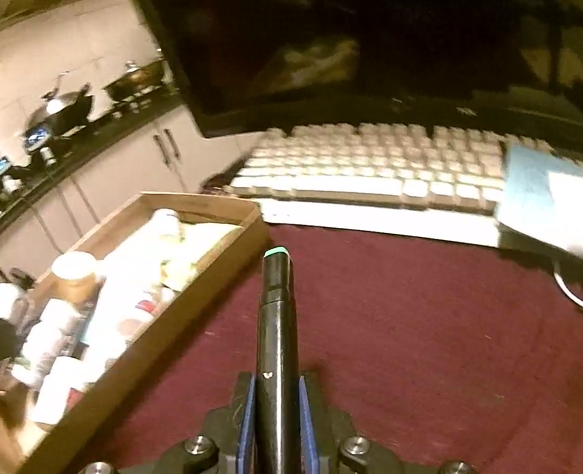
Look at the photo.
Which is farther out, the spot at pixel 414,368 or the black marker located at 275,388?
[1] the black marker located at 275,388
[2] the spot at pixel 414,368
[2]
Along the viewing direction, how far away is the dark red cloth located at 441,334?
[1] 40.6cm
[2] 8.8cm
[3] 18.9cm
[3]
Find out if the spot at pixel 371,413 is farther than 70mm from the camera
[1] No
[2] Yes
[2]
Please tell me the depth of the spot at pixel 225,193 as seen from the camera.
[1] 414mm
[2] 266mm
[1]
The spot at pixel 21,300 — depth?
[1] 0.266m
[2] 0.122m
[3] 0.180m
[2]
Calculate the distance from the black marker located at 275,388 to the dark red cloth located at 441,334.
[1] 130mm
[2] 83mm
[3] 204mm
[1]
